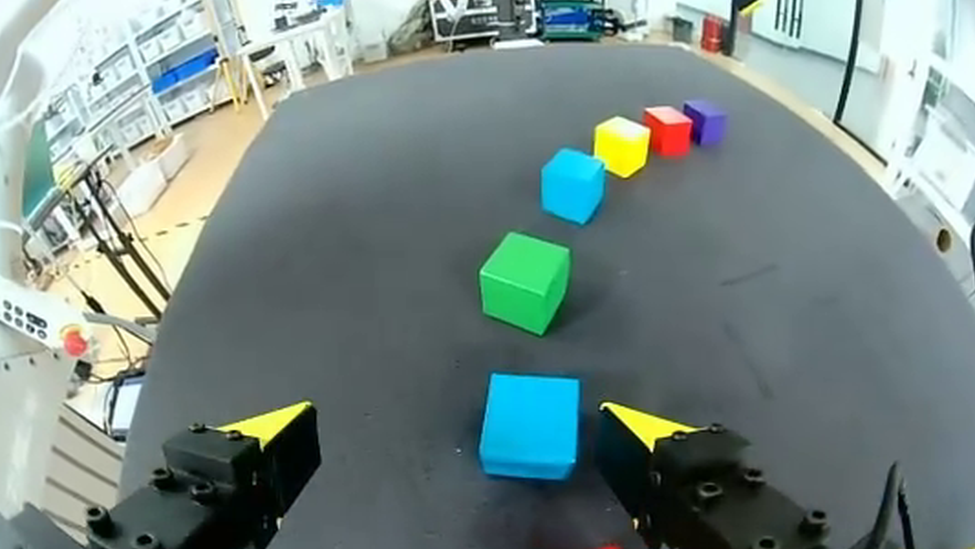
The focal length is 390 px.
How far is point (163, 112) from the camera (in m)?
3.143
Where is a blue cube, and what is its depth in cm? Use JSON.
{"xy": [529, 416], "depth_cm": 11.6}
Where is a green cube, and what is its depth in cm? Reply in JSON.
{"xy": [525, 269], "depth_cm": 16.0}
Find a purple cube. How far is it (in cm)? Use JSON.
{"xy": [708, 121], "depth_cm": 26.3}
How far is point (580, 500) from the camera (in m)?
0.118
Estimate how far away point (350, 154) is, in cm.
31.3
